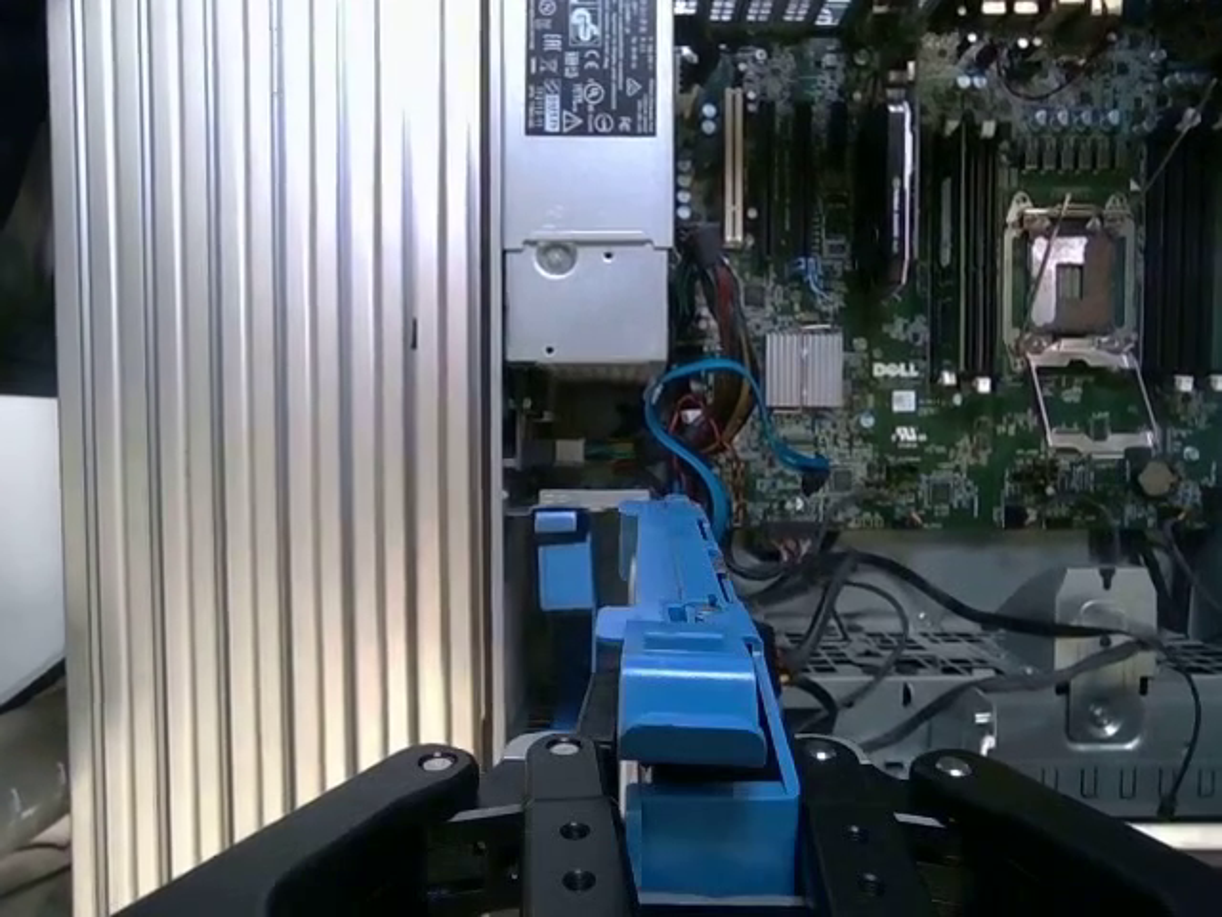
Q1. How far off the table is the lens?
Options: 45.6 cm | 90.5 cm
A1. 45.6 cm

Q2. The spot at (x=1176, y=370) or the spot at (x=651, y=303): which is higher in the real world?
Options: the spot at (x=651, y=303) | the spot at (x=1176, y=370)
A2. the spot at (x=651, y=303)

